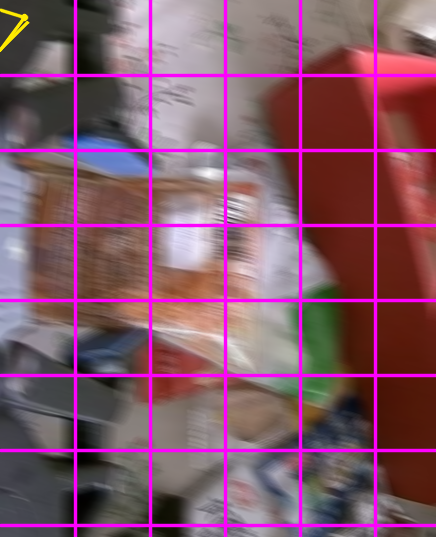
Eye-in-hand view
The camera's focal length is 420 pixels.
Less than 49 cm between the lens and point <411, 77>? yep
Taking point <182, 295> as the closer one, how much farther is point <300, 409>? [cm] around 7.5 cm
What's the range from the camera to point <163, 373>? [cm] around 18.7 cm
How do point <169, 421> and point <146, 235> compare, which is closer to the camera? point <146, 235>
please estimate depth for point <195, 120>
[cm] around 21.5 cm
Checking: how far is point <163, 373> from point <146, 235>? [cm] around 7.1 cm
